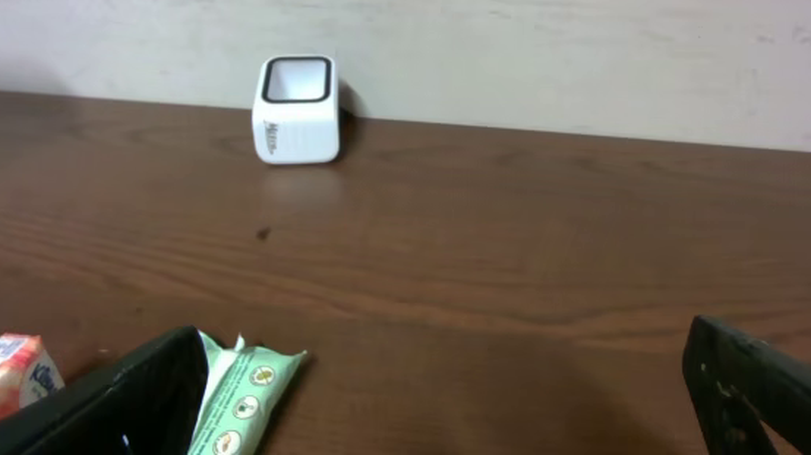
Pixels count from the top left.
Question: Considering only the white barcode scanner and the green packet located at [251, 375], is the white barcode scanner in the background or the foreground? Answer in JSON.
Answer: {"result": "the background"}

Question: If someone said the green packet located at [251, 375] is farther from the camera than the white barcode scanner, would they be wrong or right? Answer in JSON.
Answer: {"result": "wrong"}

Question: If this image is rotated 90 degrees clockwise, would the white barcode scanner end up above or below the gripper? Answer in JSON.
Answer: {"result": "above"}

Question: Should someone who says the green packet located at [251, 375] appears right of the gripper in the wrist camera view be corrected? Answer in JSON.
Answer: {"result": "yes"}

